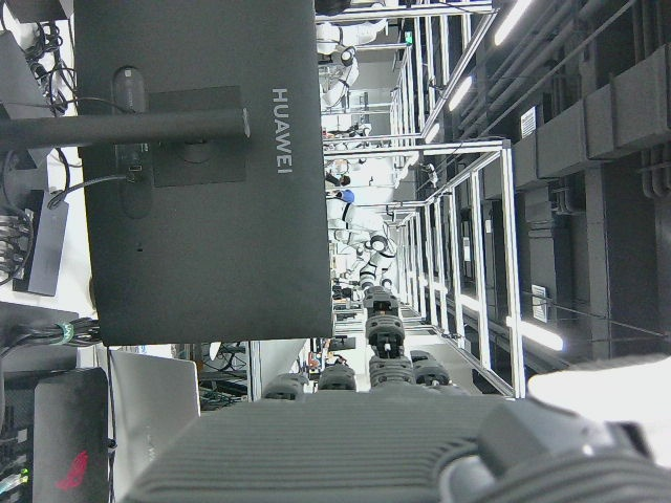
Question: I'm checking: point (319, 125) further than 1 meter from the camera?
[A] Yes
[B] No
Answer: [B]

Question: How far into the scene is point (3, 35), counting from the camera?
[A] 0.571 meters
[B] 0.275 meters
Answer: [A]

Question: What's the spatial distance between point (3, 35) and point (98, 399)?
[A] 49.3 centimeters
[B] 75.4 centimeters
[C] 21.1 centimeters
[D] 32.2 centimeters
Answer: [A]

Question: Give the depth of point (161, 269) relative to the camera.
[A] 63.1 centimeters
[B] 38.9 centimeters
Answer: [A]

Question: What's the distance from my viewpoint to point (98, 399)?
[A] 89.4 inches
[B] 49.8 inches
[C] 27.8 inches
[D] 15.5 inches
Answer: [C]

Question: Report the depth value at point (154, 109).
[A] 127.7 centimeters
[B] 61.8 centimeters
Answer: [B]

